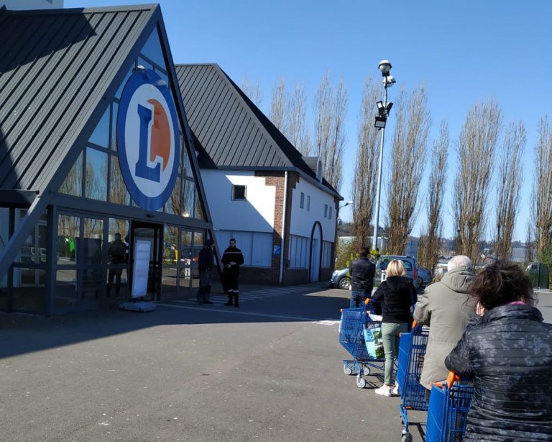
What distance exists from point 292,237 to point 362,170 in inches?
471

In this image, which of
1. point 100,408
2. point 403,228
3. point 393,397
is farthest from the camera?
point 403,228

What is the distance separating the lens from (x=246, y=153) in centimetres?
2803

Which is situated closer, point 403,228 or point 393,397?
point 393,397

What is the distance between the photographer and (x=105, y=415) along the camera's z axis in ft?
18.9

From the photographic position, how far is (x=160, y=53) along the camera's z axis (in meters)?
16.3

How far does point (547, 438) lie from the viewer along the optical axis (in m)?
2.85

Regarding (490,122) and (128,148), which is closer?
(128,148)

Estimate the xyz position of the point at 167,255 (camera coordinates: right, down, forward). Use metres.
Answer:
(-3.13, 1.00, 16.62)

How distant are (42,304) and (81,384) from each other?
18.6 feet

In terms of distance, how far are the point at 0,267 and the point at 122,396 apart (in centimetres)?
526

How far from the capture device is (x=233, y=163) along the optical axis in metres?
27.7

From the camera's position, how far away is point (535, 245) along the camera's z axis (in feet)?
136

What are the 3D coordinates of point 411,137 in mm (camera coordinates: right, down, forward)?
(9231, -5705, 39344)

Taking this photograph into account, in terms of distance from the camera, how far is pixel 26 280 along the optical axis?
11.9 m

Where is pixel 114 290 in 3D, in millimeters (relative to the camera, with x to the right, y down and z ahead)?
(-3943, 1695, 14109)

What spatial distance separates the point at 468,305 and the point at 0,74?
13.5m

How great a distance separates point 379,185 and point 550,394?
1738cm

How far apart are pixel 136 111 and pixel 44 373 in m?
8.91

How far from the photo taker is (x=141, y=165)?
15.1m

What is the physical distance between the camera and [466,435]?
10.1ft

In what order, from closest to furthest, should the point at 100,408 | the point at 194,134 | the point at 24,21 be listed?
the point at 100,408 → the point at 24,21 → the point at 194,134

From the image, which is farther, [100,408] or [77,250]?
[77,250]
